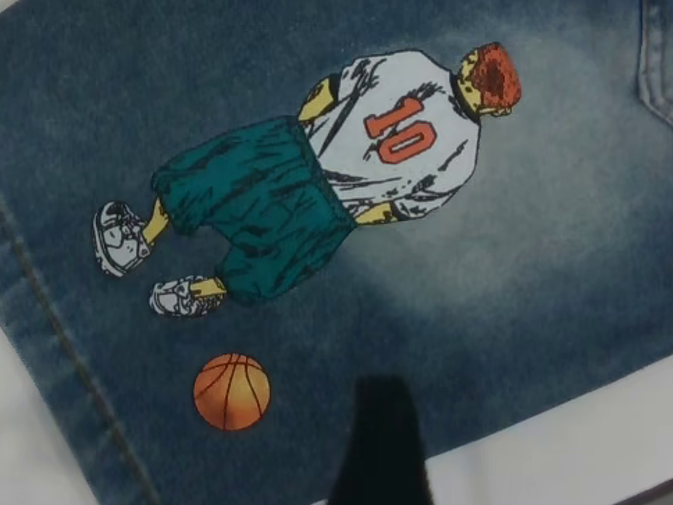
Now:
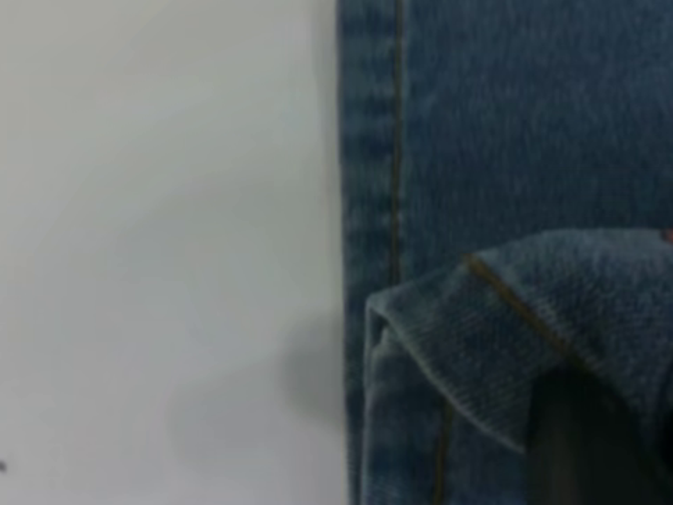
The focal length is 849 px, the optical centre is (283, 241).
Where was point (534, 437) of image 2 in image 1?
on the gripper
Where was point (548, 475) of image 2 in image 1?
on the gripper
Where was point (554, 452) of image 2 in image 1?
on the gripper
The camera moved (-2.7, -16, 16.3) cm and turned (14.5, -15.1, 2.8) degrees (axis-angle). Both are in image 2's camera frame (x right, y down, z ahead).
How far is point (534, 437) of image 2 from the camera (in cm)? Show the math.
In image 1: it moves with the camera, so can't triangulate
Estimated depth ≈ 12.4 cm
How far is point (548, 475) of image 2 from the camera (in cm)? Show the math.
In image 1: it moves with the camera, so can't triangulate
Estimated depth ≈ 11.4 cm
